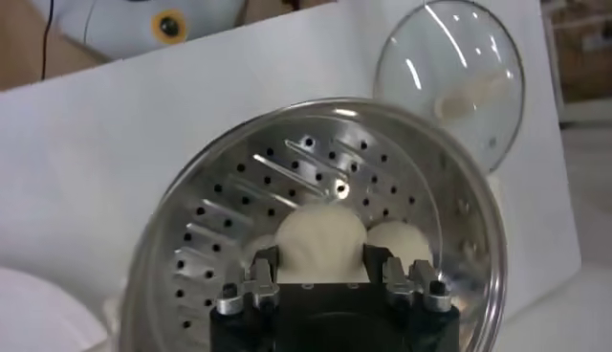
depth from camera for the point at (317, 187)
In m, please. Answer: 0.286m
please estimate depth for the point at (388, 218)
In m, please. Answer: 0.313m
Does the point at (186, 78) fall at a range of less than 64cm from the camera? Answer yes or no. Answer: Yes
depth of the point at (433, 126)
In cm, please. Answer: 23.9cm
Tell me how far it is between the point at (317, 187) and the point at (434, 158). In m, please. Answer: 0.105m
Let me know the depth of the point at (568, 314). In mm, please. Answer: 557mm
